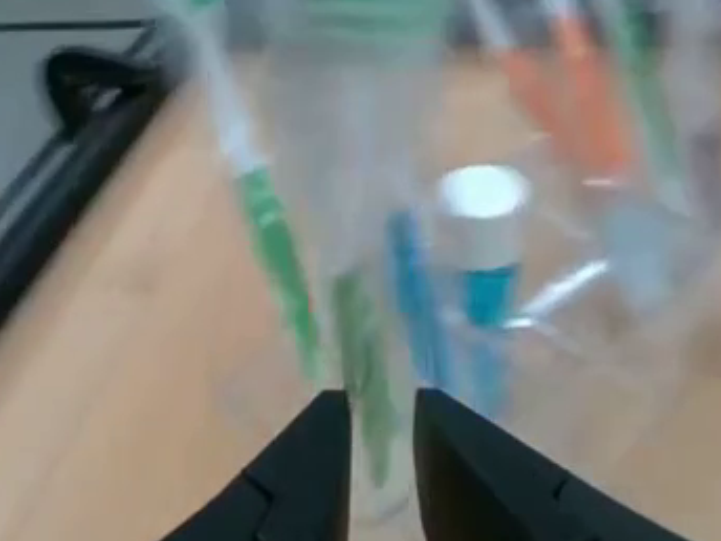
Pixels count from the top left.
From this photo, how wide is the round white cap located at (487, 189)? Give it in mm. The round white cap located at (487, 189): about 22 millimetres.
